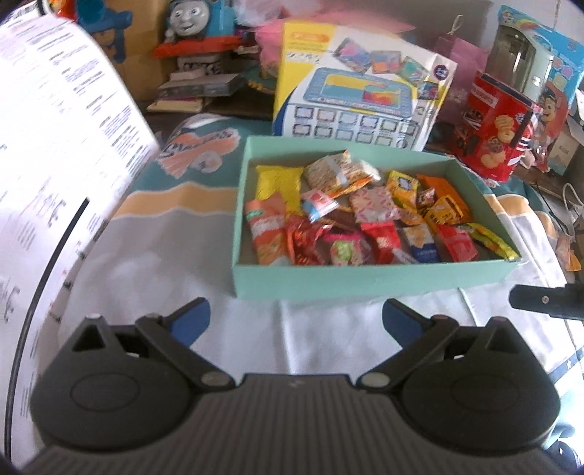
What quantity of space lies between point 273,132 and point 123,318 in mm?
411

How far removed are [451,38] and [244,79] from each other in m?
0.595

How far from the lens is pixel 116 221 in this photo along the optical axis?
327 millimetres

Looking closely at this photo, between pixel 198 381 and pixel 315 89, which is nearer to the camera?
pixel 198 381

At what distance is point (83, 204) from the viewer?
29.2 cm

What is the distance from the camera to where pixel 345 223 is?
1.095ft

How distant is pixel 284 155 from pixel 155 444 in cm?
41.4

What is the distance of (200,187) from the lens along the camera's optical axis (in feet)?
1.240

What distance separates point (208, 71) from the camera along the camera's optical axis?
0.593 m

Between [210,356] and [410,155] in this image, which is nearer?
[210,356]

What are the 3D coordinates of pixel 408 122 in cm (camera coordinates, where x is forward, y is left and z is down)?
(46.2, -22.1, -21.5)

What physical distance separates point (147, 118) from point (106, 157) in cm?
26.0

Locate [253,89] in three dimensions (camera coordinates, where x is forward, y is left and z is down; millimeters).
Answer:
(634, 109, -378)

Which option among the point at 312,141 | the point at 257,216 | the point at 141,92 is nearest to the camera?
the point at 257,216

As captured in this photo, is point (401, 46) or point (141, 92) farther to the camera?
point (141, 92)

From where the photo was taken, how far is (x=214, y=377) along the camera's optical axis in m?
0.060

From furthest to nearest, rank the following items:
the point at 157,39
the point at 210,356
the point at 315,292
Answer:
the point at 157,39, the point at 315,292, the point at 210,356

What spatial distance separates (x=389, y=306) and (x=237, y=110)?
1.853 feet

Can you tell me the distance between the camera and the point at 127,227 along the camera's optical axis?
0.320 meters

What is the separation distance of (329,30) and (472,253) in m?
0.392

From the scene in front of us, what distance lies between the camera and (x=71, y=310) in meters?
0.221

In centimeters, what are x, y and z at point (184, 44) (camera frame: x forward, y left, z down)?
(45.2, 24.2, -41.6)

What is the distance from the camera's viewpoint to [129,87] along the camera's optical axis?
54.0 centimetres
